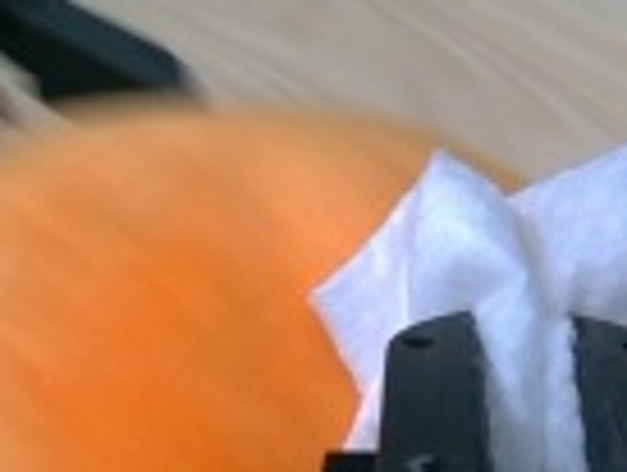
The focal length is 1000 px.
Operator: what depth is the point at (212, 455) at
Robot: ~10.8 cm
Operator: Answer this for the image: the wipe @ (514, 268) closer to the camera than the point at (272, 75)?
Robot: yes
Operator: How far from the camera would you say the point at (542, 103) is?
Robot: ~26.6 cm
Operator: Is distance camera to the point at (620, 332) smaller than 20 cm?
Robot: yes
